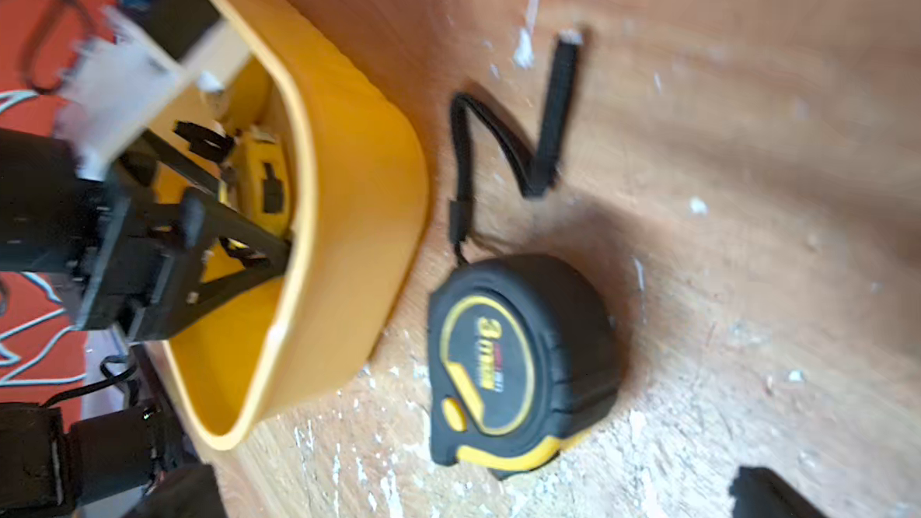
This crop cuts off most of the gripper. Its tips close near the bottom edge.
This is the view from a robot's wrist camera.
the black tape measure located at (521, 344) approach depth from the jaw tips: 5.4 cm
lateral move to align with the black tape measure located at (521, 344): 1.0 cm to the right
